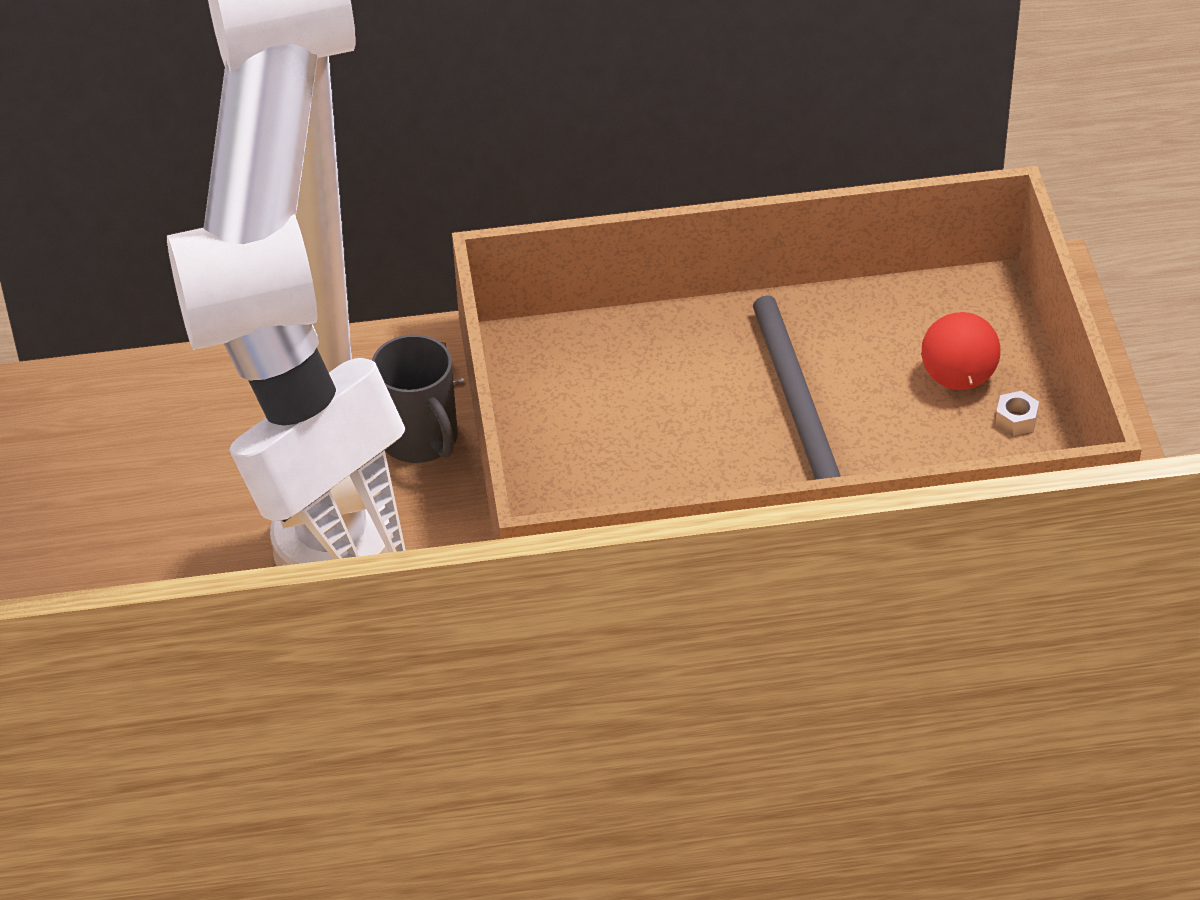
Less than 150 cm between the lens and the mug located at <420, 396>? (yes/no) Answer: No.
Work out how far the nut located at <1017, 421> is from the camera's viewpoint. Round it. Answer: 291 cm.
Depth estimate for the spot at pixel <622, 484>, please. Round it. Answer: 289 cm.
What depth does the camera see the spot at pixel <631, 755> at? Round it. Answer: 250 cm.
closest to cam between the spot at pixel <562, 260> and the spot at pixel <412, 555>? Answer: The spot at pixel <412, 555>.
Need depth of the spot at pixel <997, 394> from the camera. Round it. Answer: 296 cm.
